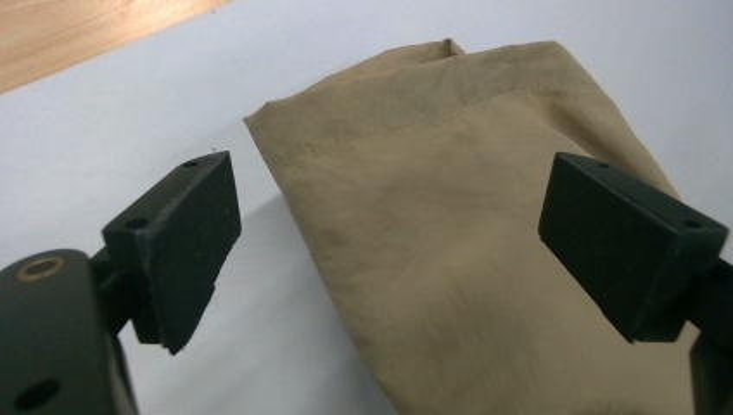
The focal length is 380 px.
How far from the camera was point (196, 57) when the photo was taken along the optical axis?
207 mm

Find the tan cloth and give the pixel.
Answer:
[450, 225]

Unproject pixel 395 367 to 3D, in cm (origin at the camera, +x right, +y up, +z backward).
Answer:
(0.9, -5.1, -12.0)

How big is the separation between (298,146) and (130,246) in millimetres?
66

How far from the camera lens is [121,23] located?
22.7 centimetres

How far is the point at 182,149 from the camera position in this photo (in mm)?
186

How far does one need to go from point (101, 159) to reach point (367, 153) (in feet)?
0.450

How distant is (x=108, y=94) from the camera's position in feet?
0.627

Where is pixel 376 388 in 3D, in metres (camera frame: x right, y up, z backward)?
(0.004, -0.077, -0.159)

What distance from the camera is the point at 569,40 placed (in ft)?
0.826

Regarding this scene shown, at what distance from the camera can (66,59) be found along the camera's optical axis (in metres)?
0.211

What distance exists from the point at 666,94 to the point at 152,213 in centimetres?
30.8

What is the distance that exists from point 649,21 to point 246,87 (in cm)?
28.8

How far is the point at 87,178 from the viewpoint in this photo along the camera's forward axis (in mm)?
174

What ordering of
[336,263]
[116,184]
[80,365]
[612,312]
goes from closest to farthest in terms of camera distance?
1. [80,365]
2. [612,312]
3. [336,263]
4. [116,184]

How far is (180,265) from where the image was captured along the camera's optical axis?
2.90 inches

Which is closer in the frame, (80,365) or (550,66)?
(80,365)

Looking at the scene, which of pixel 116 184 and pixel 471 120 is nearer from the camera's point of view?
pixel 471 120
